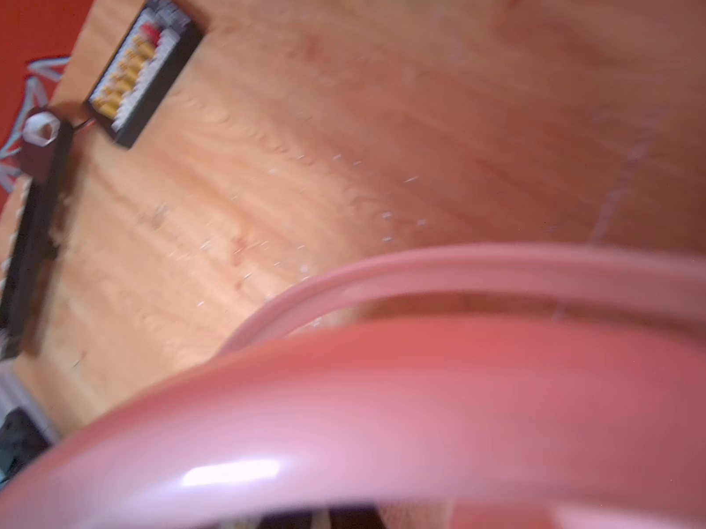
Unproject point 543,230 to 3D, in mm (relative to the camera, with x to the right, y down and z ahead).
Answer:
(131, -23, 222)

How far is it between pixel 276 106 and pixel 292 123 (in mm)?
24

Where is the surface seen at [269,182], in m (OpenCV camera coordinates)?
(-0.078, -0.071, 0.268)

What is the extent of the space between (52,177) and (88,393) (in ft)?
0.764

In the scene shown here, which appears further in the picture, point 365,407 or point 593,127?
point 593,127

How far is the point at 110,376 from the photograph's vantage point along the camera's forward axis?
0.300m

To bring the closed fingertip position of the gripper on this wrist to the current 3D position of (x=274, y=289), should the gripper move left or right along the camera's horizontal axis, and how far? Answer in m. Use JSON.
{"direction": "left", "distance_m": 0.063}

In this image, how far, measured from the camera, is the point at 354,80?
0.254 meters

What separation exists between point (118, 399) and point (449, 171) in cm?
38.9

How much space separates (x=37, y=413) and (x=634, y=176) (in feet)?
2.007

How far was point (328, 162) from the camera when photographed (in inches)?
10.09

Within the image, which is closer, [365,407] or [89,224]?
[365,407]

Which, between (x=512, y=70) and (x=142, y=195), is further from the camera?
(x=142, y=195)

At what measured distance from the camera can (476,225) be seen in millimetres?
231

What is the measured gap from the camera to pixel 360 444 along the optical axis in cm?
4.1

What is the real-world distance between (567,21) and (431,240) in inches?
6.67

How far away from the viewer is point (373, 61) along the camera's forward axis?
9.88 inches

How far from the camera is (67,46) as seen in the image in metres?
0.335

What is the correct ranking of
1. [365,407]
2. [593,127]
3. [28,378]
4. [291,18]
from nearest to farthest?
1. [365,407]
2. [593,127]
3. [291,18]
4. [28,378]

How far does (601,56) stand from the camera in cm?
21.8

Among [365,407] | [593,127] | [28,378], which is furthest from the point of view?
[28,378]

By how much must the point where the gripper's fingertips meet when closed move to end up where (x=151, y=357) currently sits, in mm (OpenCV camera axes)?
(-201, 41, 194)

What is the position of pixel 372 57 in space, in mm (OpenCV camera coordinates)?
(15, -164, 251)

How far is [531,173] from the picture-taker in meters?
0.225

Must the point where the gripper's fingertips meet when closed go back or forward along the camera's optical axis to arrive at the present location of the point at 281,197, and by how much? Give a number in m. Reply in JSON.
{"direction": "forward", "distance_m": 0.169}

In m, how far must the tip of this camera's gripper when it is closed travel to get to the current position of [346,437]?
0.061

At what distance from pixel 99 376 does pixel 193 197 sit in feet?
0.710
